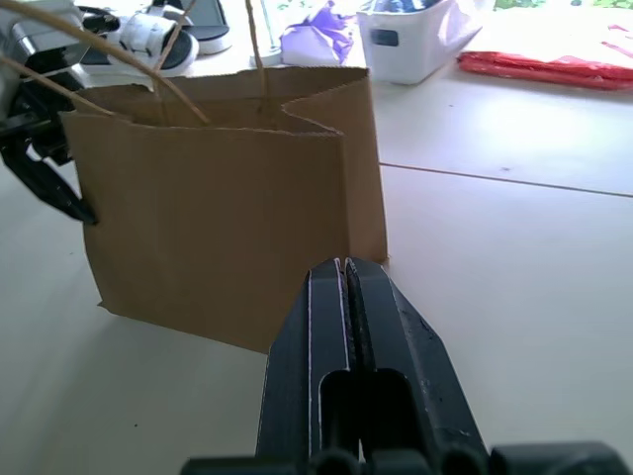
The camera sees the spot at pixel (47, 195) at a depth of 9.5 inches.
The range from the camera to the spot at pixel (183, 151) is 7.3 inches.
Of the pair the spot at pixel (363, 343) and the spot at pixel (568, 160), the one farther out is the spot at pixel (568, 160).
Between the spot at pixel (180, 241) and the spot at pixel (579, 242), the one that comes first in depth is the spot at pixel (180, 241).
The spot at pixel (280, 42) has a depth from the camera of 23.0 inches.
